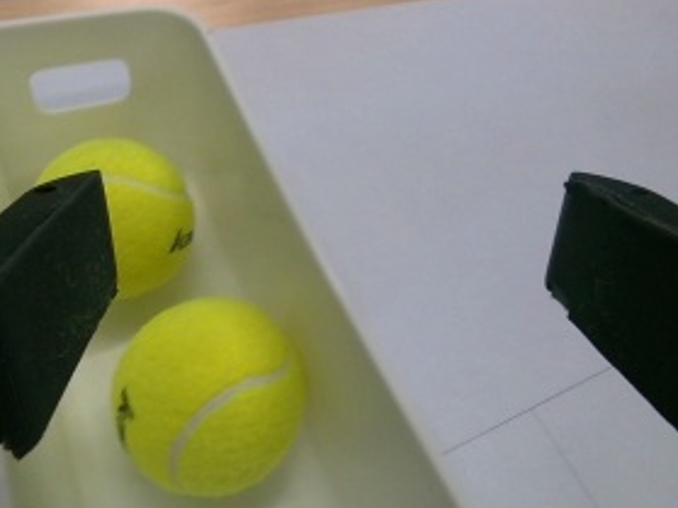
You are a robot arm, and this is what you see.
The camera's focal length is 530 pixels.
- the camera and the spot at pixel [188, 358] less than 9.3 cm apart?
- no
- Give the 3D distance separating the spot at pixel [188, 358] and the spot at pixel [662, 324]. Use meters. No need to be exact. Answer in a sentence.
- The vector from the spot at pixel [188, 358] to the spot at pixel [662, 324] has a length of 0.13 m.
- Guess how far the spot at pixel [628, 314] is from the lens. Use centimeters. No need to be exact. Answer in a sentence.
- The distance between the lens and the spot at pixel [628, 314] is 8 cm.
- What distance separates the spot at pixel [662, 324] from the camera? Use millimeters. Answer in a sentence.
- The spot at pixel [662, 324] lies at roughly 77 mm from the camera.
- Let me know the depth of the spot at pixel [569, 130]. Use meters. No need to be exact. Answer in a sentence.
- In this image, the depth of the spot at pixel [569, 130] is roughly 0.37 m.
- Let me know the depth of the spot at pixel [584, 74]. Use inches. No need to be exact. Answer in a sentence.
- From where the picture was taken, the spot at pixel [584, 74] is about 16 in away.
